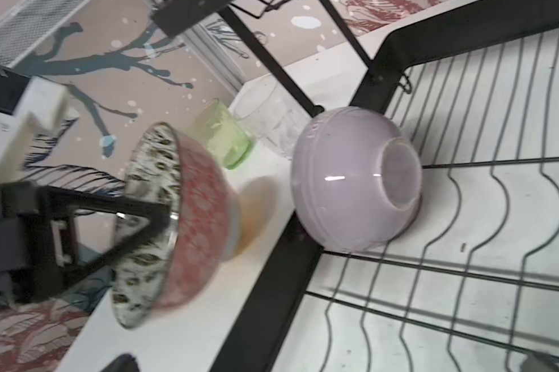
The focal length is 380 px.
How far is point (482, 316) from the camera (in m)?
0.249
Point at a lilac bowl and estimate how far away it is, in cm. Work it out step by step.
Pixel: (357, 174)
Edge pixels: (291, 179), (421, 179)
Span in the image = 421 - 291 = 130 px
Real span: about 9.8 cm
Distance = focal length * real span / span in the image = 380 * 9.8 / 130 = 28.6 cm
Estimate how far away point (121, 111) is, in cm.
75.9
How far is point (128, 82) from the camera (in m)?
0.776
